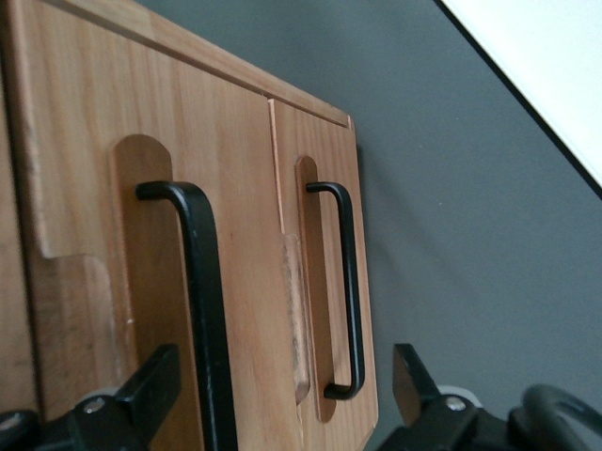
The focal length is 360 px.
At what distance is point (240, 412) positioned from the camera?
0.636ft

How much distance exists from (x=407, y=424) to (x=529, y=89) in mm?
316

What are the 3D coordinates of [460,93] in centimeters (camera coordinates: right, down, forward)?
(14.5, -12.4, 33.7)

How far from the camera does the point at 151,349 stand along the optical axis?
14.8 cm

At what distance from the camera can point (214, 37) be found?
47.1 cm

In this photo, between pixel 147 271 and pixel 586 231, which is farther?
pixel 586 231

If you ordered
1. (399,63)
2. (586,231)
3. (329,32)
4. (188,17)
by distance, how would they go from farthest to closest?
(188,17) → (329,32) → (399,63) → (586,231)

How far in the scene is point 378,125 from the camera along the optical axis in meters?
0.376

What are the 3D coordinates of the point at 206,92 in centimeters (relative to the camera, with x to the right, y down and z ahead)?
(-5.3, -7.2, 19.5)

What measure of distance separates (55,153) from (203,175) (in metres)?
0.072

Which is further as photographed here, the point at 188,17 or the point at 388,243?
the point at 188,17

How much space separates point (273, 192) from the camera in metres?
0.244

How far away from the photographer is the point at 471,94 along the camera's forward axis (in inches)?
13.10

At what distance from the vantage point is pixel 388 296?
387mm

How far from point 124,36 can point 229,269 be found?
0.120 m

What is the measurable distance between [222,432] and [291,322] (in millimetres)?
116

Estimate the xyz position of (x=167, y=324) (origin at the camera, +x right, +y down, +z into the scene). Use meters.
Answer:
(-0.059, 0.043, 0.156)

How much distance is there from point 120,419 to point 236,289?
11.5 cm

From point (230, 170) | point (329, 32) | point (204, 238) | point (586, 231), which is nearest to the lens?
point (204, 238)

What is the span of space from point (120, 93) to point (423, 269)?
310 millimetres

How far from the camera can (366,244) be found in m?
0.396

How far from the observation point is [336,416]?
0.300m

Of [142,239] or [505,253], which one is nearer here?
[142,239]
